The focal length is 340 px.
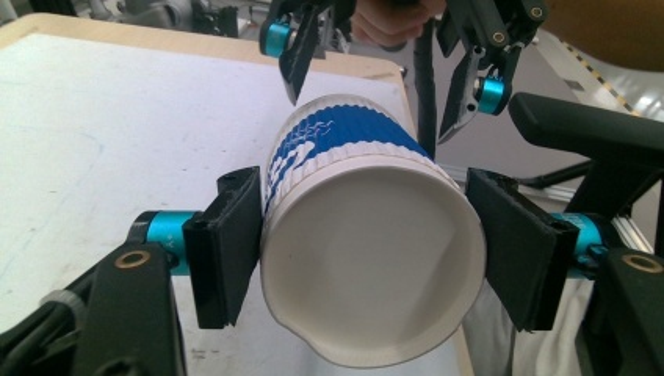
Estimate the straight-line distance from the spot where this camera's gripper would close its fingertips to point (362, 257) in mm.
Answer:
29

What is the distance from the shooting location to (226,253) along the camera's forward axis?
0.244 feet

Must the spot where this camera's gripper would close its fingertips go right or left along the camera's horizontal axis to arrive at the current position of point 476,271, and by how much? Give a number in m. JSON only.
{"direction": "right", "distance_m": 0.028}

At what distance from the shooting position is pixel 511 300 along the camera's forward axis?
81 mm

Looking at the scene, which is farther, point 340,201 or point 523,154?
point 523,154

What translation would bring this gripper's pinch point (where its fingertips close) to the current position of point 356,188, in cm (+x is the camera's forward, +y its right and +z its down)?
(-3.4, -0.4, -0.7)

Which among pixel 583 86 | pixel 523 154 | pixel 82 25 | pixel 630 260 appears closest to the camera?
pixel 630 260

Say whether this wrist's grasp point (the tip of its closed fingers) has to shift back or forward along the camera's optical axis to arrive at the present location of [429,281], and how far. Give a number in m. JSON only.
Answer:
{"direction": "back", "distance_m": 0.024}

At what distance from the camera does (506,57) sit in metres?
0.155

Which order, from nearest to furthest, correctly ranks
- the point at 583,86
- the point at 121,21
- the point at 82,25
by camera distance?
1. the point at 82,25
2. the point at 121,21
3. the point at 583,86

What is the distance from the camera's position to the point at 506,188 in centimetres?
9.0

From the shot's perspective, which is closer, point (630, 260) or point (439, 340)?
point (630, 260)

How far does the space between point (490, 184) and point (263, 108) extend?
0.337 meters

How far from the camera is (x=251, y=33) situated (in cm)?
201.4

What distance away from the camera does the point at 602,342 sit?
67 millimetres

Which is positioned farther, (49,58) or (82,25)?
(82,25)

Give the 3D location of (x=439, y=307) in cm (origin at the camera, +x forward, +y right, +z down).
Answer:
(9.2, 2.9, 3.3)

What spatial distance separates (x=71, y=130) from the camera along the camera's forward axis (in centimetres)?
32.6

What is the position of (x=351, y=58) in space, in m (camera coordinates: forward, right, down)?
(0.541, 0.031, -0.206)

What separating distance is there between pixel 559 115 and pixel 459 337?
26.6 centimetres

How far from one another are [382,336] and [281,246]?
3.9 centimetres

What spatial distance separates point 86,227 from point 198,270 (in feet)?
0.778

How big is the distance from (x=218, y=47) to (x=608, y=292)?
539 millimetres

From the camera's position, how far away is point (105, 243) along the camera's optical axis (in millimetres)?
246

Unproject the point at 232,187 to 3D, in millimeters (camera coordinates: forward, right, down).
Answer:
(88, -26, 0)

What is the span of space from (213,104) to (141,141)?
0.093 m

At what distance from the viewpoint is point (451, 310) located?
3.60 inches
